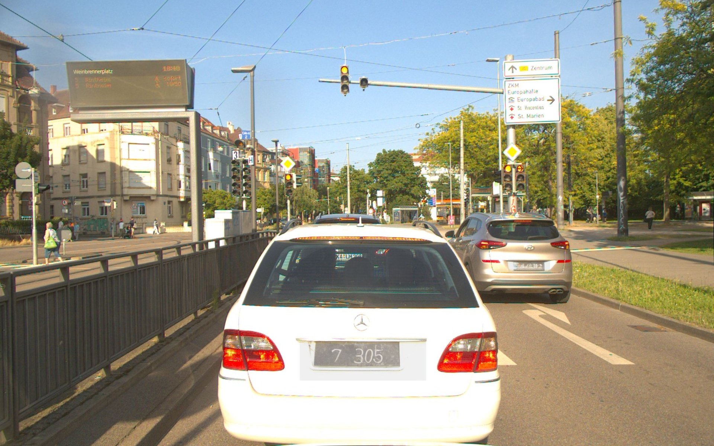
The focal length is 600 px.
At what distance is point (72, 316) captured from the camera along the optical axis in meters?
4.25

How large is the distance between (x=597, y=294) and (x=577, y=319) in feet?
7.82

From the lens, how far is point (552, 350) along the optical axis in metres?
7.19

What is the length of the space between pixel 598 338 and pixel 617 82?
2543cm

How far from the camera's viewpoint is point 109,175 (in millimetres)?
73527

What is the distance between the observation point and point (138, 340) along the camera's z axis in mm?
5657

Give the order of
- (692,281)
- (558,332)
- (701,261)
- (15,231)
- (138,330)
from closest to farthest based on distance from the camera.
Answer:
(138,330), (558,332), (692,281), (701,261), (15,231)

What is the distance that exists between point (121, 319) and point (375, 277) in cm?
289

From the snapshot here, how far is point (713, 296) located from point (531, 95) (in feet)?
33.9

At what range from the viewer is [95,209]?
7476cm

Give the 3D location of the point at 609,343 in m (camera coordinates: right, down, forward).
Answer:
(3.10, 1.49, 7.54)

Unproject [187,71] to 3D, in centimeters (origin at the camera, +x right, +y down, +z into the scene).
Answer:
(-243, -195, 834)

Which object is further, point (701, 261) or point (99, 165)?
point (99, 165)

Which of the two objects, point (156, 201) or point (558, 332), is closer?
point (558, 332)

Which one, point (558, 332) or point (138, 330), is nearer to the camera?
point (138, 330)

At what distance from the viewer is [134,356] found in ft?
18.4

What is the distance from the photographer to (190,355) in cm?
622

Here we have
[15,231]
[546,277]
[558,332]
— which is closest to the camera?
[558,332]

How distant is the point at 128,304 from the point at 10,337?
1952mm

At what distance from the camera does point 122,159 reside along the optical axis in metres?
72.8

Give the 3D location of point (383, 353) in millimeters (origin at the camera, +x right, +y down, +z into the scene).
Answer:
(108, 660, 3106)

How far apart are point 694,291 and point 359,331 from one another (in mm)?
9373

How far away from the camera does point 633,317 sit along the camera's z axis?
963 cm
